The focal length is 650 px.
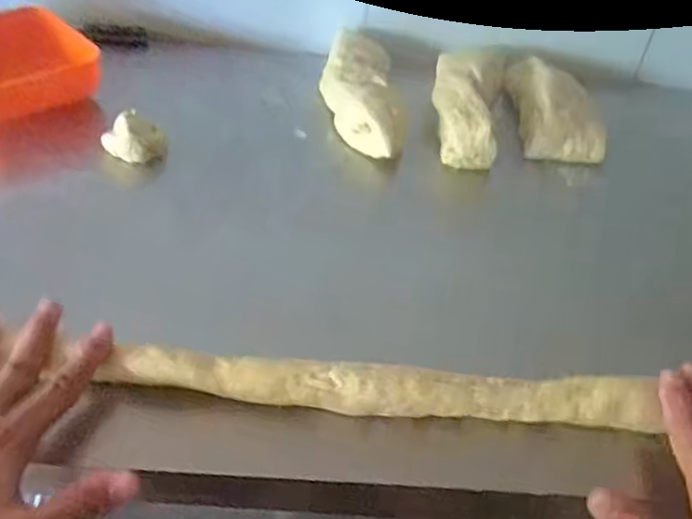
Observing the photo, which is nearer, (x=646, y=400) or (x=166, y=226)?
(x=646, y=400)

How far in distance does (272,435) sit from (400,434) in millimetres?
88

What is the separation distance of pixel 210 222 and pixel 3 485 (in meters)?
0.331

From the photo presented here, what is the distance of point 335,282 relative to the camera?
2.316 feet

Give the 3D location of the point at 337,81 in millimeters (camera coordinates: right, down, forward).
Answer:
(-10, -199, 729)

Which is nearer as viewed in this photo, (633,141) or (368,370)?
(368,370)

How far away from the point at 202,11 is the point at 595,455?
27.35 inches

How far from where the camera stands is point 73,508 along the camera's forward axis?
353 millimetres

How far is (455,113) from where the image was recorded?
67.7 cm

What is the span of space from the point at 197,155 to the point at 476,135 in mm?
286

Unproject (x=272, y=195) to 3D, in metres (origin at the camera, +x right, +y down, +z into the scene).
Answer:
(-0.074, -0.064, 0.657)

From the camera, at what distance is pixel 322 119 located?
734mm

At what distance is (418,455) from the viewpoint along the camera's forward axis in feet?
1.464

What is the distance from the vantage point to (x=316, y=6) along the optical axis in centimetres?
85.4

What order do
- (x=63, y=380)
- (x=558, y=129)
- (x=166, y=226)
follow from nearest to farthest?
(x=63, y=380) → (x=166, y=226) → (x=558, y=129)

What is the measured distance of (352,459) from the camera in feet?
1.456

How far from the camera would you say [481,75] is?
2.483 feet

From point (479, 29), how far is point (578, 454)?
0.693m

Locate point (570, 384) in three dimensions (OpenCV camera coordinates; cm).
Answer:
(15.3, 8.5, 44.7)

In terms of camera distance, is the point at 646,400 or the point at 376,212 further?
the point at 376,212

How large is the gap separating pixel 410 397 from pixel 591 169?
406mm

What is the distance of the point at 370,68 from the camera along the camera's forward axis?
28.91 inches

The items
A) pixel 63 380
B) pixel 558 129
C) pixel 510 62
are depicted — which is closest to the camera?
pixel 63 380
